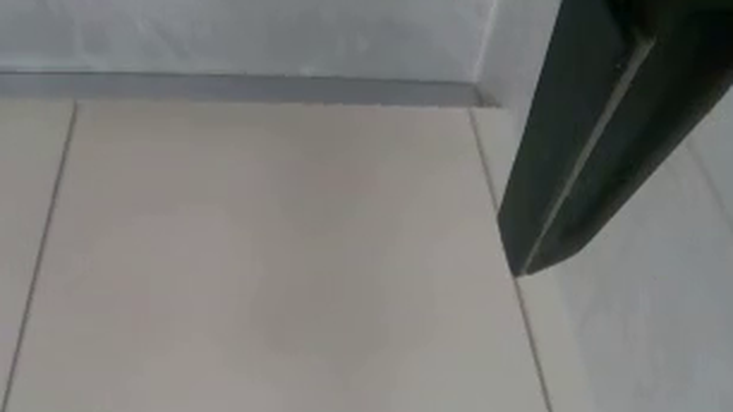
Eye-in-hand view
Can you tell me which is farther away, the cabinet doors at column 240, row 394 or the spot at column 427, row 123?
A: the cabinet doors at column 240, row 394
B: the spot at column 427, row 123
B
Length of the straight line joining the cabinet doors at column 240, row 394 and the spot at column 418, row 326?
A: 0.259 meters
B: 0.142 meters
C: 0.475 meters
B
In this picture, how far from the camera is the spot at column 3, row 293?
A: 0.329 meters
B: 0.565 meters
B
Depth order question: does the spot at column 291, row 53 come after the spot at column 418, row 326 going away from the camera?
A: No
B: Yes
B
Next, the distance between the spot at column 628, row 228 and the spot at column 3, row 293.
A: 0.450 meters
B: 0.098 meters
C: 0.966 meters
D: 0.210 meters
A
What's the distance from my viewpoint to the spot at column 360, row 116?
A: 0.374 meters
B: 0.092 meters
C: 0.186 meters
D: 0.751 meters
D
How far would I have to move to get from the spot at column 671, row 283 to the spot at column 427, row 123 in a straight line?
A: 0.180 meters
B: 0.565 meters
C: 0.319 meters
C
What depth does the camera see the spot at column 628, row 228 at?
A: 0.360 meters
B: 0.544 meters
B
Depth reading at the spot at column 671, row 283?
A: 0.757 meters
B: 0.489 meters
B
